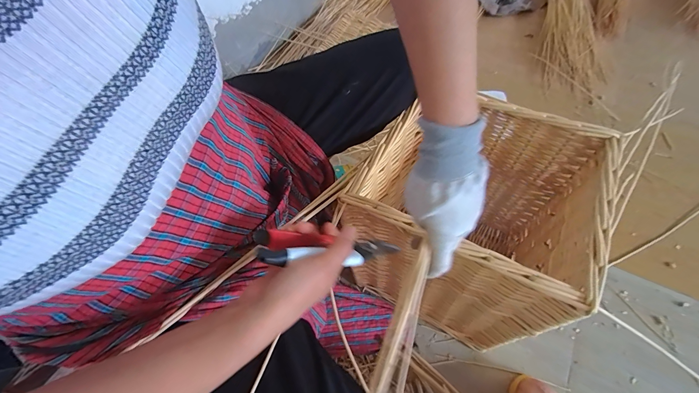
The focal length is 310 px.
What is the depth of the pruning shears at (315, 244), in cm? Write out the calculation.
Edge pixels: (253, 234), (400, 250)
Physical size parallel to the image plane ≈ 16.2 cm
Size in the image = √((400 - 253)² + (250 - 234)²) = 148 px
Depth = focal length · physical size / size in the image = 310 · 16.2 / 148 = 33.9 cm
